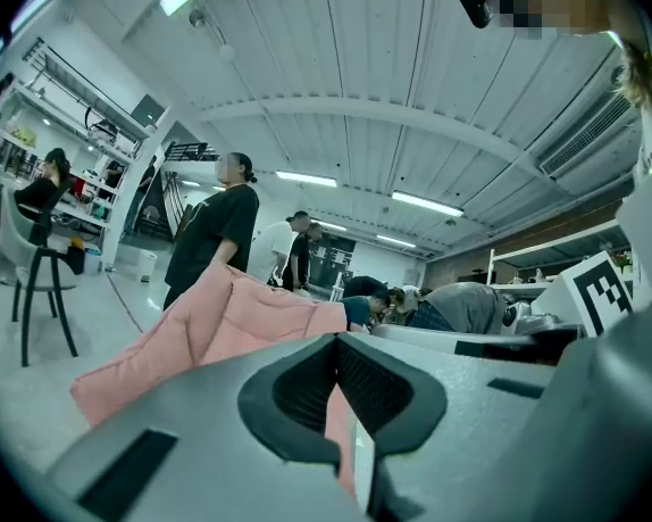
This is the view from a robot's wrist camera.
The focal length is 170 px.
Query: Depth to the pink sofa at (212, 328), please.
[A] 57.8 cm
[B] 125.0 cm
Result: A
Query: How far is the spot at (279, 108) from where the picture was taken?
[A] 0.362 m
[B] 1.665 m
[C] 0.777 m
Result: B
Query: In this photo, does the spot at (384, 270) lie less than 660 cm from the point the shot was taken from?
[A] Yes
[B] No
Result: A
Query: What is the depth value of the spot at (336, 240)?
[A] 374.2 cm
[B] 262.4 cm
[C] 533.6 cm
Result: C
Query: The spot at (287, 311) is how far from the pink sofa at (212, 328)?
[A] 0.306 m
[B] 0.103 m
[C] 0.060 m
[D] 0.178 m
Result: A
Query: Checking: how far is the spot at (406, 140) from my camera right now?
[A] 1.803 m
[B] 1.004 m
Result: A
